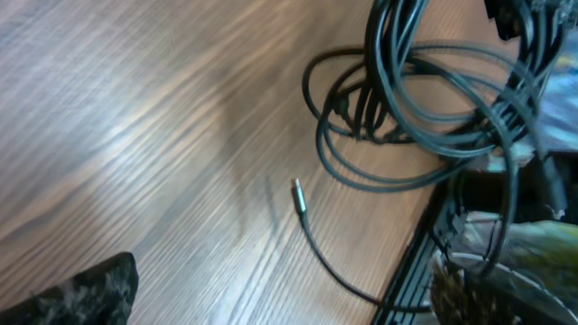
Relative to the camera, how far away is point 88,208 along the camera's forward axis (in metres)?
0.22

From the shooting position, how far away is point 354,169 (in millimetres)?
372

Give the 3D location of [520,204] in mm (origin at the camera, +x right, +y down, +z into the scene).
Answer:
(292, 52, 379)

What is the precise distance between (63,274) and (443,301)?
0.24m

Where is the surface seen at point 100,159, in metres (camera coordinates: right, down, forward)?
(-0.139, -0.002, 0.221)

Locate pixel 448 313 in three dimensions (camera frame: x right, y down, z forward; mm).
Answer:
(45, 43, 85)

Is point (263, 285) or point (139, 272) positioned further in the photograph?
point (263, 285)

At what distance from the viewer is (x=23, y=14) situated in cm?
19.8

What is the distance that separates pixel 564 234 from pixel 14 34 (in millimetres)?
1687

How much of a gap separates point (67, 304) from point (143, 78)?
0.688 feet

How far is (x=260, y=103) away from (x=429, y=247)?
0.32 meters

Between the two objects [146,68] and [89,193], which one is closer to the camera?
[89,193]

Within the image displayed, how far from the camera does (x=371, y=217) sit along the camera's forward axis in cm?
38.9

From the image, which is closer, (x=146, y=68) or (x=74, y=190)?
(x=74, y=190)

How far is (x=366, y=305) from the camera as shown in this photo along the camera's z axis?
382 mm

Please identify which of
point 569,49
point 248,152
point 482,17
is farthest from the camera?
point 569,49

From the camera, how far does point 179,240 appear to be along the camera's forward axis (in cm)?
25.4

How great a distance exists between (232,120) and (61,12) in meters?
0.14

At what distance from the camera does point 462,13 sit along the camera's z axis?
529 millimetres

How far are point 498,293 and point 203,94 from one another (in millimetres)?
249

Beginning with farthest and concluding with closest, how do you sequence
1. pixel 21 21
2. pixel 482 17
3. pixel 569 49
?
pixel 569 49, pixel 482 17, pixel 21 21

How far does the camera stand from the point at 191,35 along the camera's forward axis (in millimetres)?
261

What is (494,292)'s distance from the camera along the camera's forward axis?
70 mm
